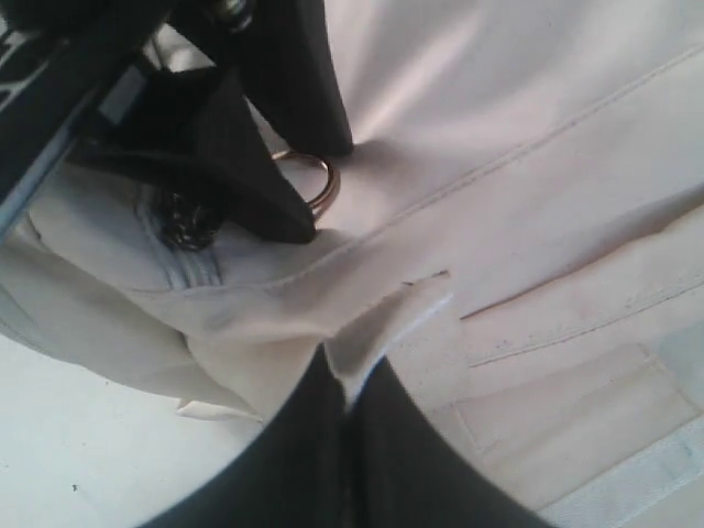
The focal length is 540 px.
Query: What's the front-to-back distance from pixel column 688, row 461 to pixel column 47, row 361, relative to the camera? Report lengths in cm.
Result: 9.0
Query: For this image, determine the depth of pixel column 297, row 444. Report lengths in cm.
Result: 7.7
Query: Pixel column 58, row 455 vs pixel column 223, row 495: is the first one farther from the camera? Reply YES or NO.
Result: YES
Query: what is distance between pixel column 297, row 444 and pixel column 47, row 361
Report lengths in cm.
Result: 33.6
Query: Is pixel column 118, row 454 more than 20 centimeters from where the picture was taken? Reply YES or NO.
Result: YES
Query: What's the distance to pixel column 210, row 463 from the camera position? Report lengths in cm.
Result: 31.7
